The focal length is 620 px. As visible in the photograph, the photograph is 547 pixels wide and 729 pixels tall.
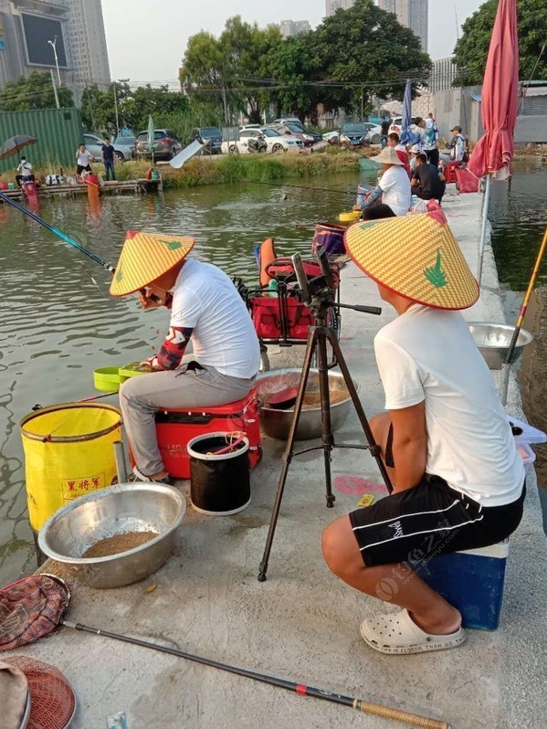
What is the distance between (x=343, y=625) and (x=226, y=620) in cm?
50

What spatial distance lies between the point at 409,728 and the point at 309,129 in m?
47.0

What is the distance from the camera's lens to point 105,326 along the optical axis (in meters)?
8.64

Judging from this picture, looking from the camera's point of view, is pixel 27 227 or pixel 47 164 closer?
pixel 27 227

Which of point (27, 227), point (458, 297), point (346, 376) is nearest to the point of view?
point (458, 297)

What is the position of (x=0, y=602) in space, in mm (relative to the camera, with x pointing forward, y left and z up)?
(2664, 1205, -1050)

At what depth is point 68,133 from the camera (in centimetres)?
2864

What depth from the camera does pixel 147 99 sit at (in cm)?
5663

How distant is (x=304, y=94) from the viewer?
5362 cm

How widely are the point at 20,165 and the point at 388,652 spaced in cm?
2507

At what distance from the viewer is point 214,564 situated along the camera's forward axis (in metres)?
2.95

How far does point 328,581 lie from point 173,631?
73 cm

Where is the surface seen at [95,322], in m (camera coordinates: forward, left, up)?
(8.86, 2.56, 0.61)

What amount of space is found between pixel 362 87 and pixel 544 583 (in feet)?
180

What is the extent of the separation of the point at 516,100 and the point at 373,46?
50.9 m

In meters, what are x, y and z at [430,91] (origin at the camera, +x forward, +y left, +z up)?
(58.97, -14.69, 25.47)

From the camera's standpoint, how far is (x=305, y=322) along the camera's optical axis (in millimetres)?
5453

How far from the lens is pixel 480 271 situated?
292 inches

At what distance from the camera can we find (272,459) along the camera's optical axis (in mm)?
3980

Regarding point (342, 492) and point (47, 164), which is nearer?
point (342, 492)

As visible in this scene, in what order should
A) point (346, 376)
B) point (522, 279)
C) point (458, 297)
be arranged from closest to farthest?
point (458, 297)
point (346, 376)
point (522, 279)

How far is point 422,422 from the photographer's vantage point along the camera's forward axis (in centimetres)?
215

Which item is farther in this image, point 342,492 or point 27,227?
point 27,227
